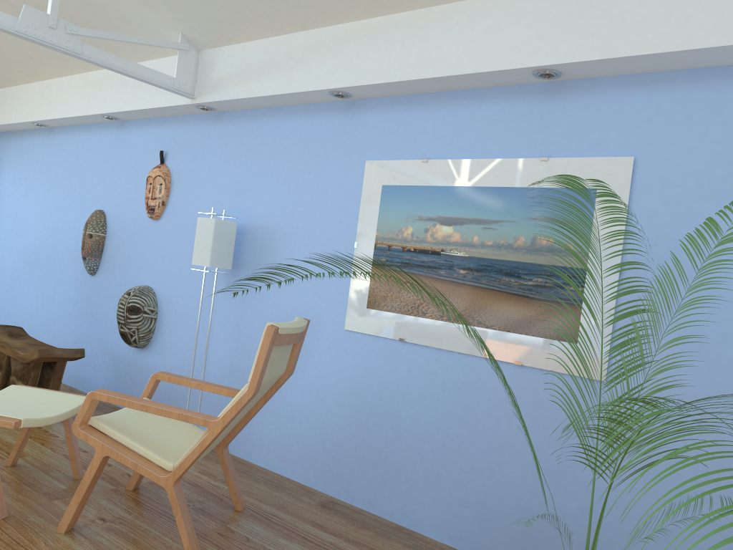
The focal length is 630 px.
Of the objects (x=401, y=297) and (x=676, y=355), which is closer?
(x=676, y=355)

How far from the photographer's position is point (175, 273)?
449cm

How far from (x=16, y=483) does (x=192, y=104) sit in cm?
248

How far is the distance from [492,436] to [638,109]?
156cm

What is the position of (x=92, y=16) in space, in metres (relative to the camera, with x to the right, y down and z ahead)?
(-1.84, -1.73, 4.26)

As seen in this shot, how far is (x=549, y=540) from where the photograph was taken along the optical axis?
8.93ft

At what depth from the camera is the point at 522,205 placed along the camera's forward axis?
115 inches

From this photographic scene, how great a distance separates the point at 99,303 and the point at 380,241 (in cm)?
280

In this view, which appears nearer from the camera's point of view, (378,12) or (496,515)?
(496,515)

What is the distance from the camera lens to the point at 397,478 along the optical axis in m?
3.22

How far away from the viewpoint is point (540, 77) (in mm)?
2817

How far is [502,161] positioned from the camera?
2988 mm

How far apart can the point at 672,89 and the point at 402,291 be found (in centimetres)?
152

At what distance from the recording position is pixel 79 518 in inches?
110

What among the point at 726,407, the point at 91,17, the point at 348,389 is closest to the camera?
the point at 726,407

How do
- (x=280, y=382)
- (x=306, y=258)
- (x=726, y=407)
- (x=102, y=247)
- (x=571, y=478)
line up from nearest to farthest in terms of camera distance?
(x=726, y=407), (x=571, y=478), (x=280, y=382), (x=306, y=258), (x=102, y=247)

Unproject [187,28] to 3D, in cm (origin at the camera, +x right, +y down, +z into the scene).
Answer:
(-113, -155, 399)

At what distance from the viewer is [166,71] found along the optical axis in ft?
14.5

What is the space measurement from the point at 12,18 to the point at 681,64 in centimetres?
321

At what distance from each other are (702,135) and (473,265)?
3.60ft

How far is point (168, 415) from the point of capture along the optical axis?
2576 mm

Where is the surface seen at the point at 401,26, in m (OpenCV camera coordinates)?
(0.18, -1.24, 3.17)
